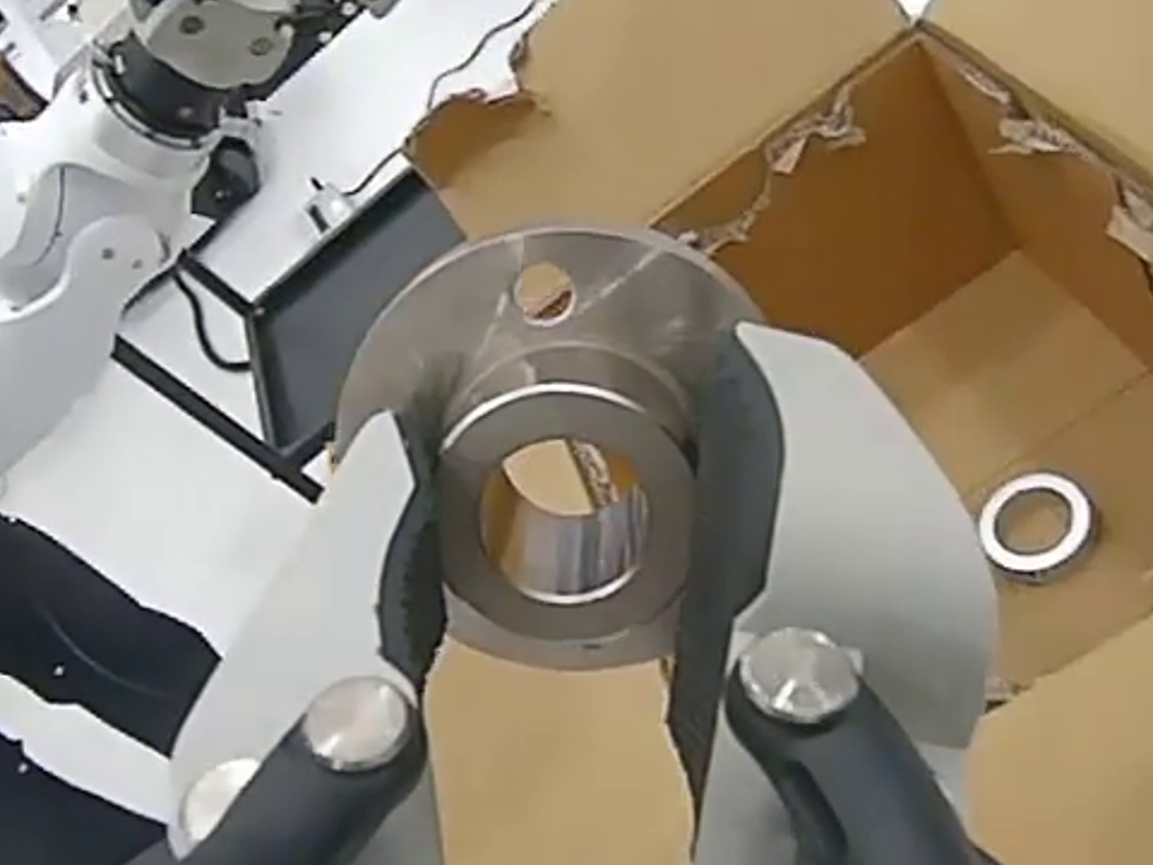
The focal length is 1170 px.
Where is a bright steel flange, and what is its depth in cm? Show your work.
Position in the image: (548, 364)
Opposite edges: (473, 644), (582, 230)
Span in the image = √((582 − 473)² + (644 − 230)²) = 428 px
Real span ≈ 4.8 cm
Distance = focal length × real span / span in the image = 1170 × 4.8 / 428 = 13.1 cm
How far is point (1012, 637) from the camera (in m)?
0.51
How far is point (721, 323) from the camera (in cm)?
12.8
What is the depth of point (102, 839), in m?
1.01
